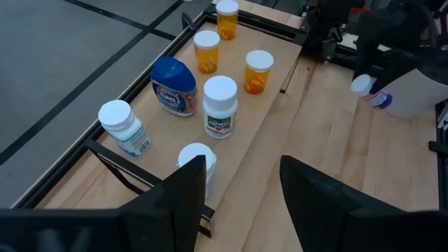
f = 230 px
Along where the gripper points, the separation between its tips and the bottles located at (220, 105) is 18.5 centimeters.
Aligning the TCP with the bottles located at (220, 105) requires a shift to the left.
